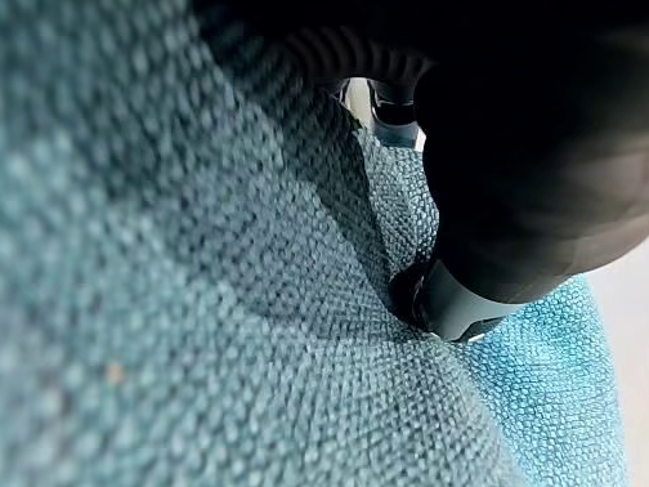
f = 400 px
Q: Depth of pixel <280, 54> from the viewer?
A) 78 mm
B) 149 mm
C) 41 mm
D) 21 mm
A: A)
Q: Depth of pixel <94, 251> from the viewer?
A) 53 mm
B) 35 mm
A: A)
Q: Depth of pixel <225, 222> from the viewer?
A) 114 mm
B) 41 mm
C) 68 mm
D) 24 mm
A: C)
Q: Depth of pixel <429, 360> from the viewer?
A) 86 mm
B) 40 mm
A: A)
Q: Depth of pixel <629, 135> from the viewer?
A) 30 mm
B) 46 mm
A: B)
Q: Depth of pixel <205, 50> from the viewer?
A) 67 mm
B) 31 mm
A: A)
